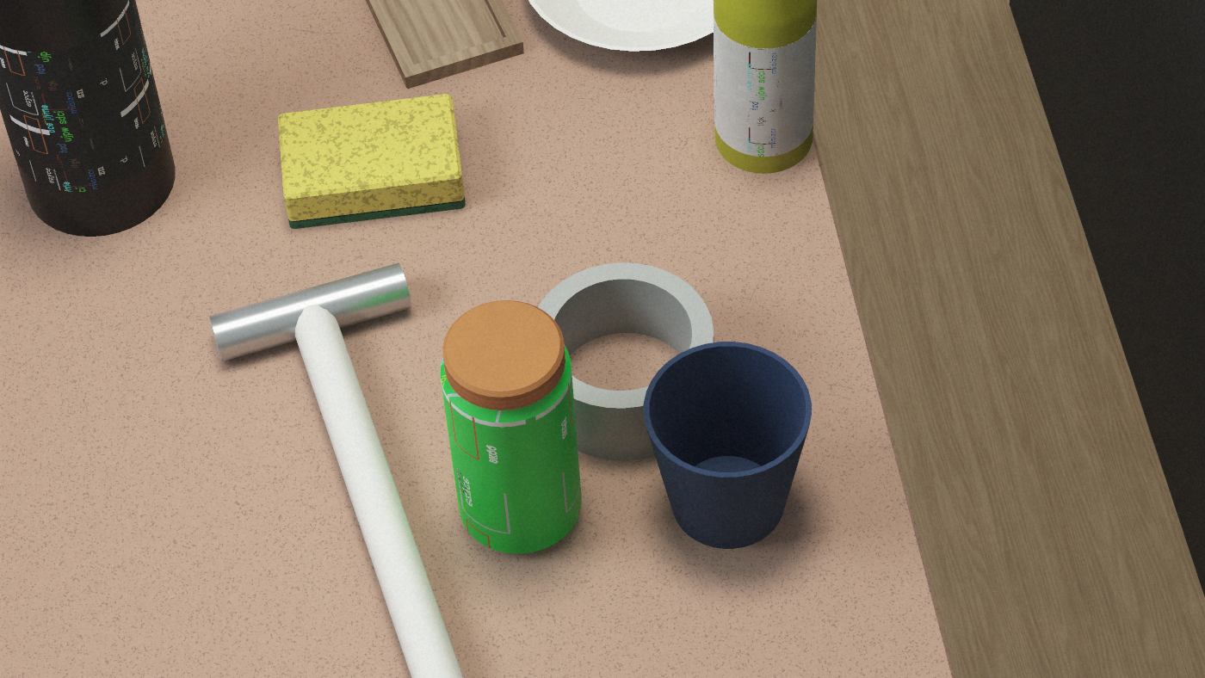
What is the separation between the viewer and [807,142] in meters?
1.658

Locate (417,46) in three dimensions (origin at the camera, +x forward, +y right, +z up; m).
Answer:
(1.727, -0.113, 0.178)

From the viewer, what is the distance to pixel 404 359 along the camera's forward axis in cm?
158.4

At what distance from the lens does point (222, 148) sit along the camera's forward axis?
1686 millimetres

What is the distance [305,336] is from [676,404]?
0.221m

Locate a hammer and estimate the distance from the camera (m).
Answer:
(355, 439), 1.521 m

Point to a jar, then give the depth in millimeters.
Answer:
(511,426), 1405 millimeters

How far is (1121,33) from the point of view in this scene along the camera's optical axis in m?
2.303

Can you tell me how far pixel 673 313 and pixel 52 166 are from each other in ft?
1.187

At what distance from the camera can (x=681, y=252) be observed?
162.4 centimetres

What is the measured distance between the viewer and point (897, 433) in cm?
240.4

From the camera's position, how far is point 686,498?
146.1cm

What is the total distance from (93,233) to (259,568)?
0.258 m

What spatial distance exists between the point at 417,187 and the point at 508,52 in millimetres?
133

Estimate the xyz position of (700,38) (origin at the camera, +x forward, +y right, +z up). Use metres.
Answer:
(1.696, 0.058, 0.180)

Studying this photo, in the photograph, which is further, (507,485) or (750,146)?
(750,146)

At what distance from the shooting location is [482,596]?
1487 mm

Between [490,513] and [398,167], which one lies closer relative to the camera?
[490,513]
